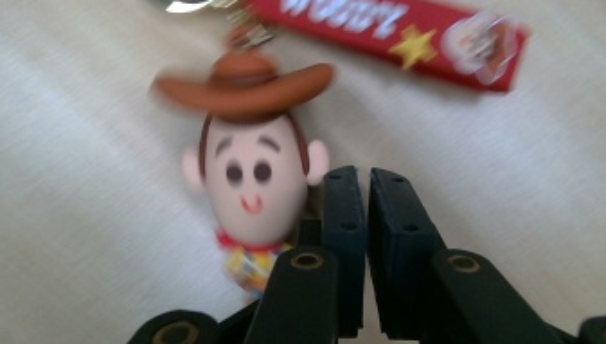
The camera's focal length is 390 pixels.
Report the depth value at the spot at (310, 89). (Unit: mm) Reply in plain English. The distance from the camera to the spot at (310, 89) is 85 mm.
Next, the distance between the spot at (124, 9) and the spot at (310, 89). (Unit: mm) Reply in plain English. A string stretched from the spot at (124, 9) to the spot at (310, 89) would measure 62 mm.
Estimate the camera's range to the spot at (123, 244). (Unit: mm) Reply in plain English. Along the camera's viewing axis, the spot at (123, 244) is 113 mm out.
